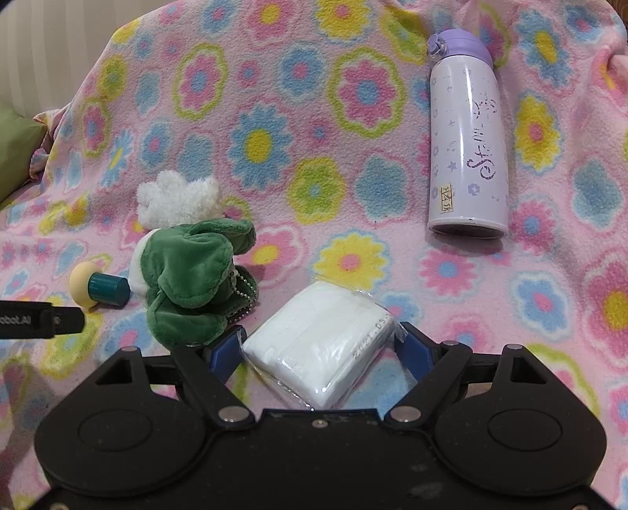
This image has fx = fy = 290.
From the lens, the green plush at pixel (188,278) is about 137 mm away.
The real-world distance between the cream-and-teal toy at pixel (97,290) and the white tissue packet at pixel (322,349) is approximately 187 mm.
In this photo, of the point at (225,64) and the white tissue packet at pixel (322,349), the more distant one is the point at (225,64).
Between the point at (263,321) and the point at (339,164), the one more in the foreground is the point at (263,321).
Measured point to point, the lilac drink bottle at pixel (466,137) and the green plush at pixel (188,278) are 199 mm apart.
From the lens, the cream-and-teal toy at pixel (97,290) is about 177 mm away.
